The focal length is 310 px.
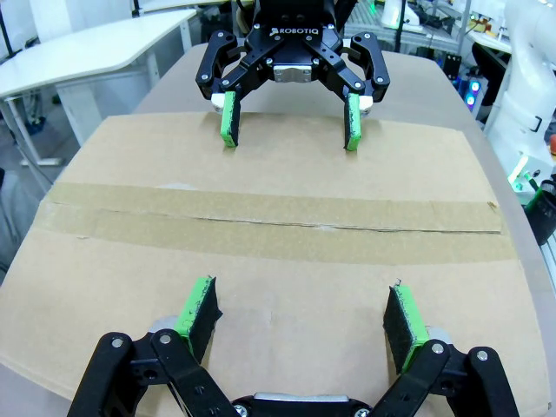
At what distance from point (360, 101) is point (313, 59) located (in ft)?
0.20

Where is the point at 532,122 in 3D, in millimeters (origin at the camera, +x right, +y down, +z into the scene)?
(503, -208, 471)

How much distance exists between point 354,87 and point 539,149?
0.58 metres

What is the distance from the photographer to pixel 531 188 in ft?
1.81

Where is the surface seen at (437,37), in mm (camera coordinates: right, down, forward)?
(871, -1062, 1417)

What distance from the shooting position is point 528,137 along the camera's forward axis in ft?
1.65

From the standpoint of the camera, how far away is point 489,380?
0.07 meters

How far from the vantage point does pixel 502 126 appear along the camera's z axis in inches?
21.65

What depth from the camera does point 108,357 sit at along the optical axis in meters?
0.08

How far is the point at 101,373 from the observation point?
73 millimetres

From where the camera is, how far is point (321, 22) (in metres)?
0.24

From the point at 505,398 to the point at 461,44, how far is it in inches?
78.17

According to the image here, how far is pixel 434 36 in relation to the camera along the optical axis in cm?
141.8

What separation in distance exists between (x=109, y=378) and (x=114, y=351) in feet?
0.04

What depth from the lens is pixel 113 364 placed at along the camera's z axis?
0.08 metres

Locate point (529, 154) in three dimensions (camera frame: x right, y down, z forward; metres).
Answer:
(0.525, -0.151, 0.516)
